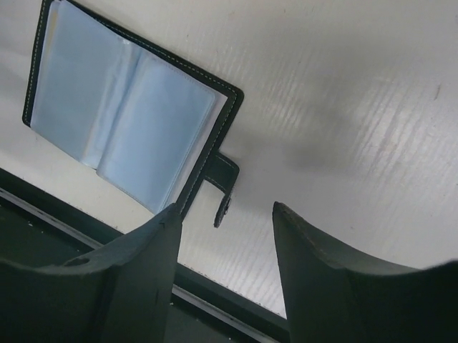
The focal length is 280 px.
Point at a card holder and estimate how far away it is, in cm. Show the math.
Location: (127, 107)
Endpoints: (98, 174), (164, 50)
Size in pixels = sqrt((164 - 98)^2 + (174 - 50)^2) = 140 px
Real size ≈ 9.9 cm
Depth = focal length * real size / size in pixels = 280 * 9.9 / 140 = 19.8 cm
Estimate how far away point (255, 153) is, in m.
0.172
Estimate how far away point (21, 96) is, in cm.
22.0
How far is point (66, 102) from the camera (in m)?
0.195
